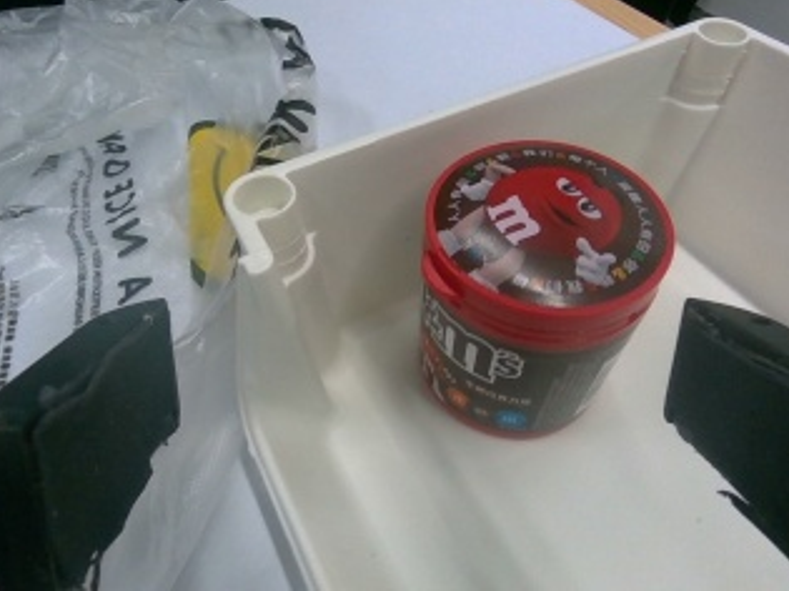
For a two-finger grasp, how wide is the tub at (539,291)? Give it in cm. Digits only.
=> 5.5
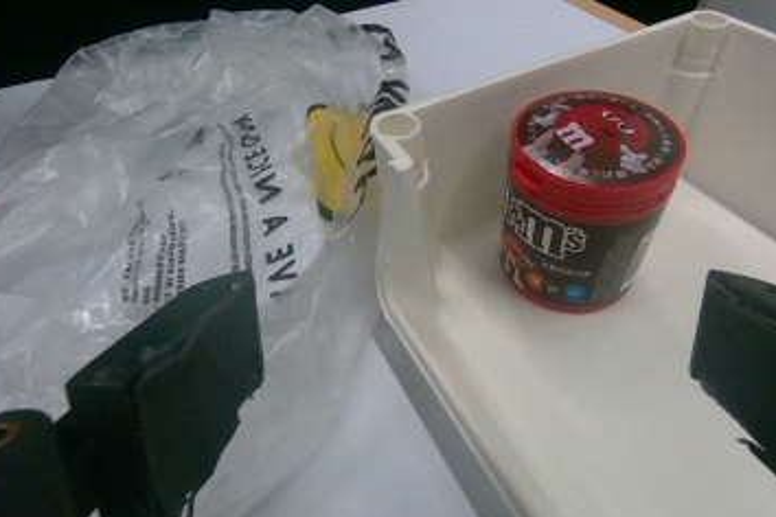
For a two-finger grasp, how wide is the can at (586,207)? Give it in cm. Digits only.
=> 5.8
